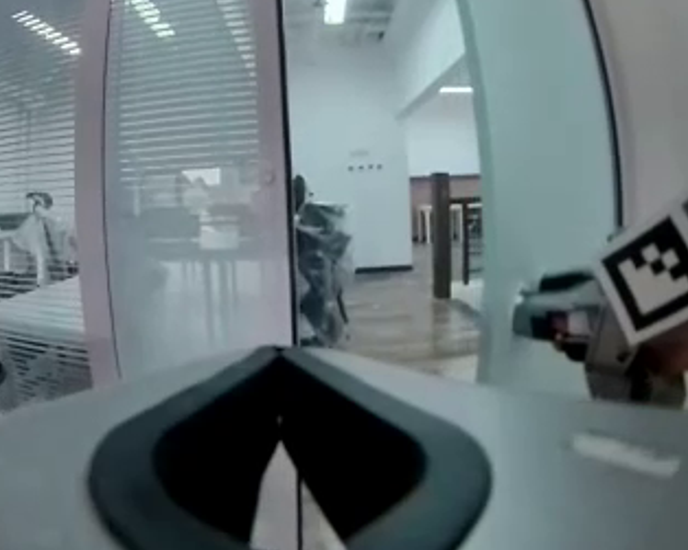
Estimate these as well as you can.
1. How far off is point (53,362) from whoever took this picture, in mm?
Depth: 656mm.
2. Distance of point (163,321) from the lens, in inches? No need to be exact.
It's about 26in away.
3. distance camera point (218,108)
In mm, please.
I'd say 573mm.
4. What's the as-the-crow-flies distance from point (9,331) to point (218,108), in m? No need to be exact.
Around 0.82m, point to point.
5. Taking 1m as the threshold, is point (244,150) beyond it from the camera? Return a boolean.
False
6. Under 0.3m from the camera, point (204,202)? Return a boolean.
False
